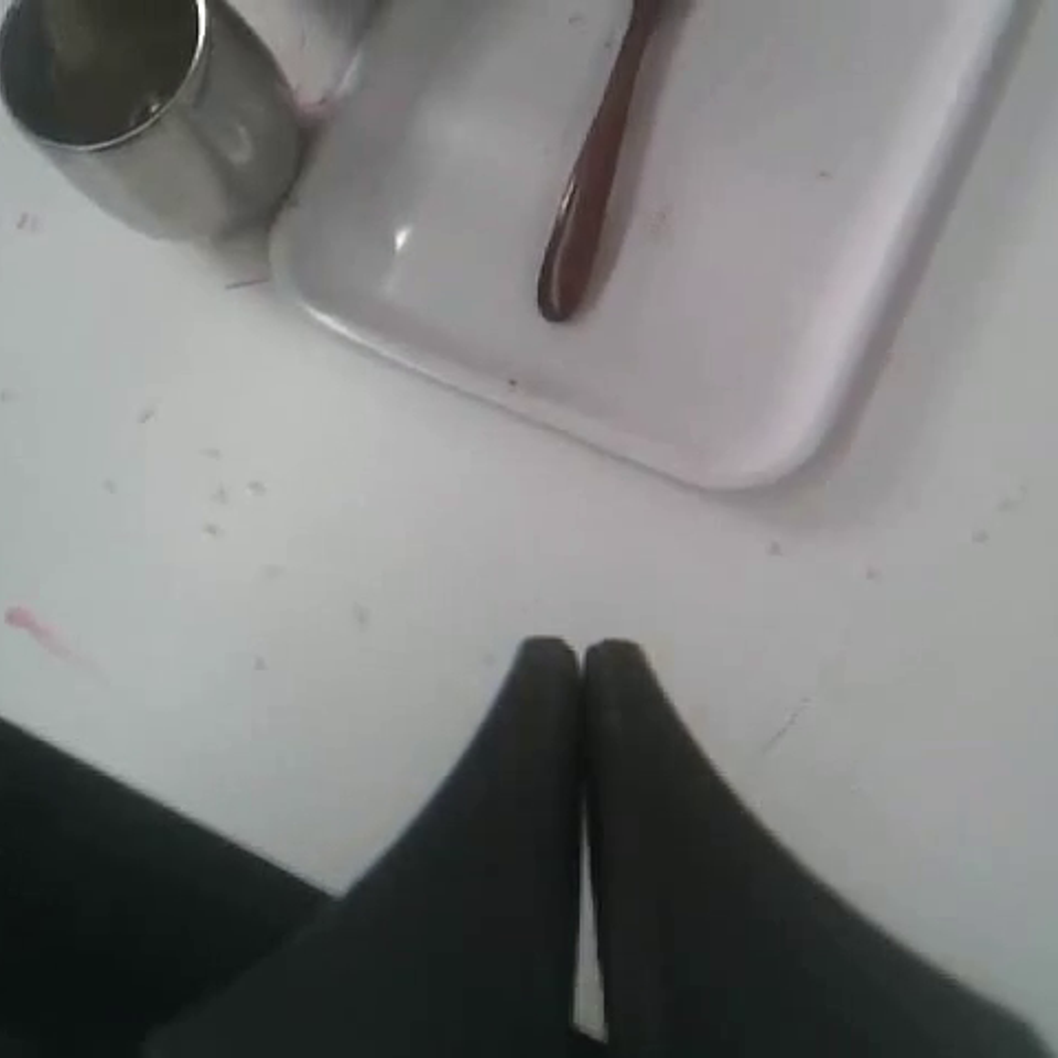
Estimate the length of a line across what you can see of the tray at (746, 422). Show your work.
Real span ≈ 21.1 cm
Opposite edges: (369, 41), (912, 269)
Span in the image = sqrt((912 - 369)^2 + (269 - 41)^2) = 589 px
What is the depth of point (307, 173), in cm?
39.0
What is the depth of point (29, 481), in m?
0.377
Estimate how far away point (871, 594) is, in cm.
32.7
